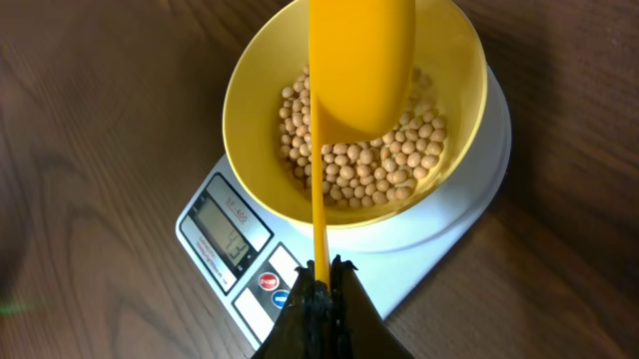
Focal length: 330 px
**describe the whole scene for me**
A yellow bowl holding round beige beans sits on a white digital scale, on a dark wood surface. An orange-yellow utensil reaches over the bowl from a black gripper at the bottom edge.

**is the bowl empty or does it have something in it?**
It has something in it, the bottom is covered.

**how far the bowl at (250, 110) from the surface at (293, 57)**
3.9 cm

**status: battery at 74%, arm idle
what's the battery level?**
74%

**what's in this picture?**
A gripper's view of an orange-yellow utensil over a bowl of beige beans on a digital scale.

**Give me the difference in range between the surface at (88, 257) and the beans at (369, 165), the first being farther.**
12.6 cm

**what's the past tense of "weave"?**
The past tense of "weave" is "wove".

